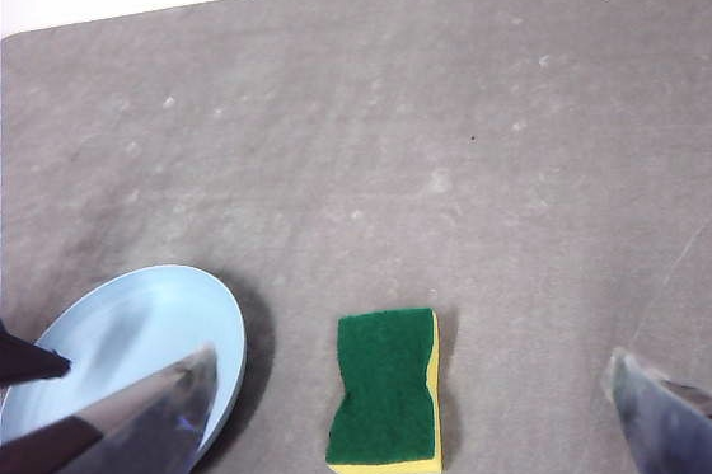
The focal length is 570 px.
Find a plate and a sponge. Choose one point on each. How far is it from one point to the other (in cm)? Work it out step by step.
Plate: at (141, 334), depth ≈ 46.5 cm
Sponge: at (384, 390), depth ≈ 35.8 cm
Gap across the image ≈ 20.3 cm
Depth gap = 46.5 − 35.8 = 10.7 cm
Distance = √(gap across the image² + depth gap²) = √(20.3² + 10.7²) = 22.9 cm
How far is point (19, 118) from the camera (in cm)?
72.1
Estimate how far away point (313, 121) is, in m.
0.57
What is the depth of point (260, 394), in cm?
41.4
